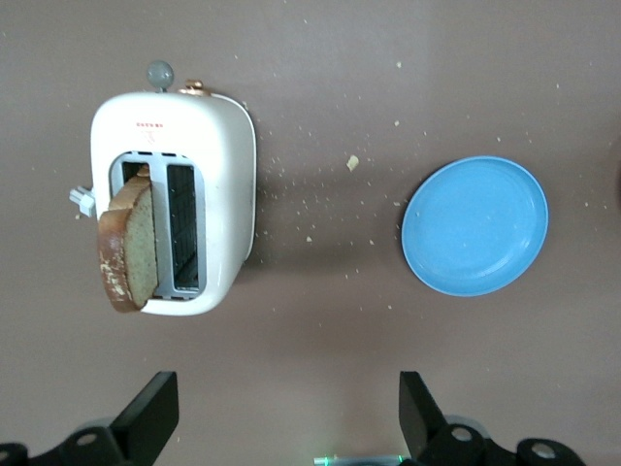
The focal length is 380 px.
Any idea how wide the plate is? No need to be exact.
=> 198 mm.
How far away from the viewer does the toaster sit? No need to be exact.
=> 333 mm.
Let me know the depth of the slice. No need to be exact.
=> 299 mm.
